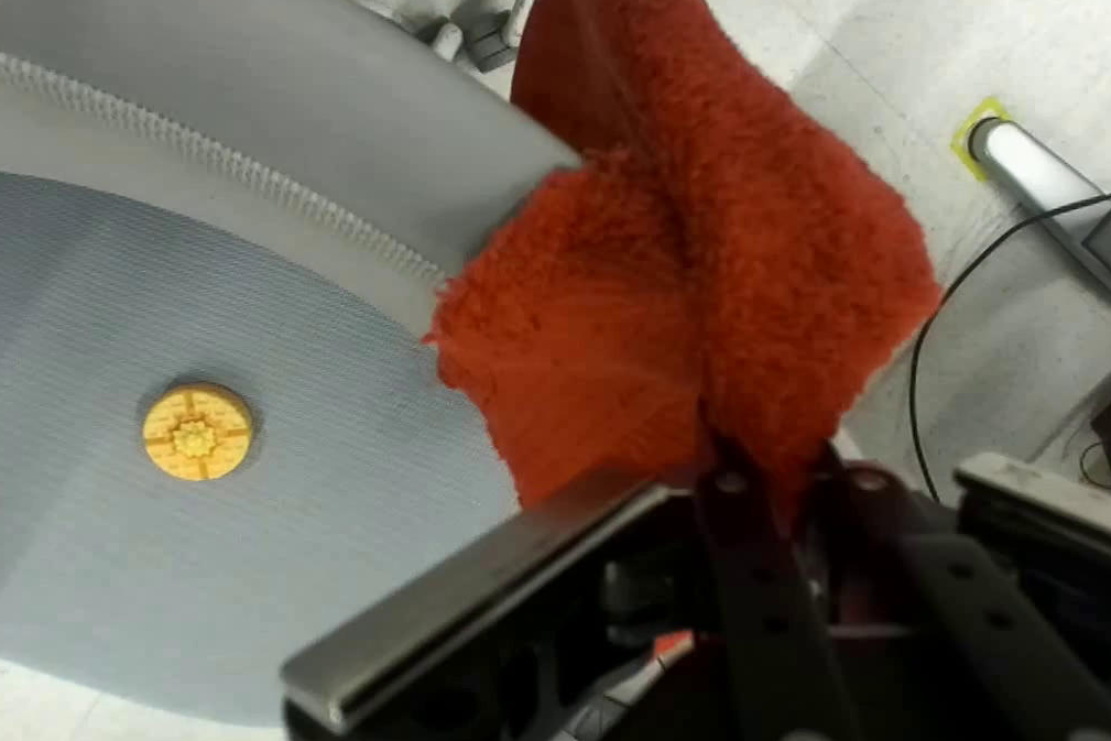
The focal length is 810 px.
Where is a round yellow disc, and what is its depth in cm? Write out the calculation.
Pixel: (197, 428)
Endpoints: (197, 383), (197, 480)
Size in the image = 480 − 383 = 97 px
Physical size ≈ 7.3 cm
Distance from the camera = focal length × physical size ÷ size in the image = 810 × 7.3 ÷ 97 = 61.0 cm
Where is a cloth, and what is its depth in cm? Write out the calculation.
Pixel: (682, 342)
Endpoints: (520, 212), (907, 335)
Size in the image = √((907 − 520)² + (335 − 212)²) = 406 px
Physical size ≈ 7.8 cm
Distance from the camera = focal length × physical size ÷ size in the image = 810 × 7.8 ÷ 406 = 15.6 cm
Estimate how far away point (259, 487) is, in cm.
63.7
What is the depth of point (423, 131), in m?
0.15
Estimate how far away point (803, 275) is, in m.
0.14
